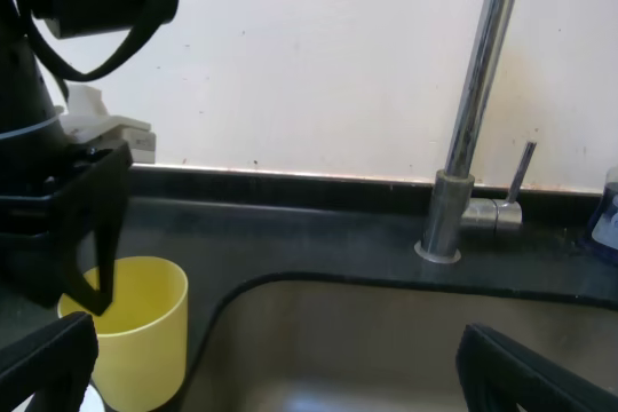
**Question:** If you numbered the faucet at (464, 149) and the yellow cup at (140, 332) from right to left, which would get number 1: the yellow cup at (140, 332) or the faucet at (464, 149)?
**Answer:** The faucet.

**Question:** If this photo were mirrored horizontally, would the yellow cup at (140, 332) appear to the right or left of the faucet at (464, 149)?
**Answer:** Right.

**Question:** If the image is revealed gradually from the bottom up, which of the yellow cup at (140, 332) or the faucet at (464, 149) appears last?
**Answer:** The faucet.

